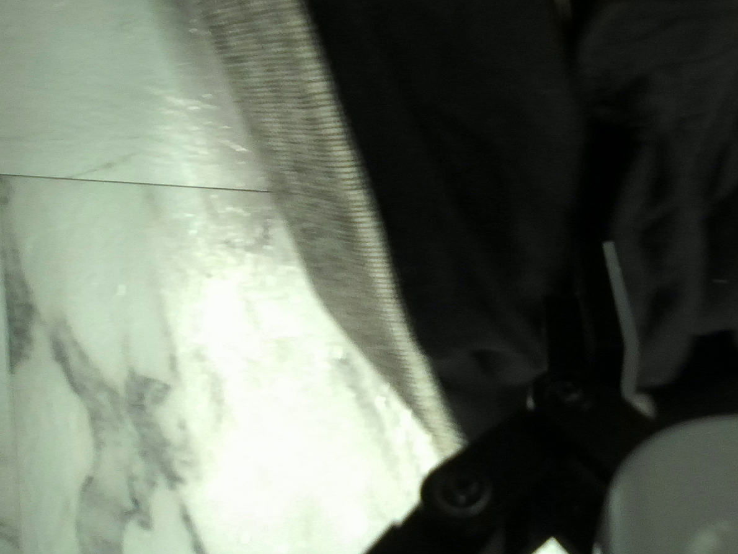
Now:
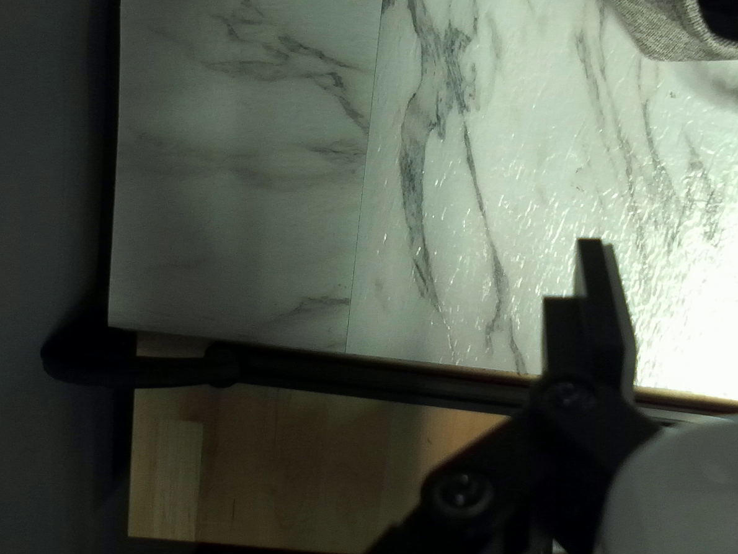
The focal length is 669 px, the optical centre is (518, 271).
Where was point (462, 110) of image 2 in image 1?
[175, 485]
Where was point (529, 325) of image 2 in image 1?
out of view
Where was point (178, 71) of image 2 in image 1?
out of view
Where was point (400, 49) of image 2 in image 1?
[54, 421]
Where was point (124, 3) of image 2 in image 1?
out of view
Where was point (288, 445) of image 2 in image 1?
out of view
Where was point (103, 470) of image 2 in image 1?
out of view
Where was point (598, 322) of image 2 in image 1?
on the gripper
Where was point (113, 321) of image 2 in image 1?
out of view
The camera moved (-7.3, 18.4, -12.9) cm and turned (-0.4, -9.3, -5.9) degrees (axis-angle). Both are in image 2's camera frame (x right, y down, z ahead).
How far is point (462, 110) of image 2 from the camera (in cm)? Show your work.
Match in image 1: (175, 485)
Lens distortion: small
With the camera's turn undone = (175, 485) rotated by (0.4, 9.3, 5.9) degrees = (285, 437)
Parallax in y = 437 - 110 = 327 px
Pixels from centre = 437 - 271 = 166 px
Depth = (focal length * move down - pixels from centre * move ahead) / parallax = (669 * 18.4 - 166 * (-12.9)) / 327 = (12309.6 - (-2141.4)) / 327 = 14451 / 327 = 44.2 cm
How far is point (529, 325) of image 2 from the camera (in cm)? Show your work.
Match in image 1: out of view, so can't triangulate
Depth by eye: about 48.1 cm
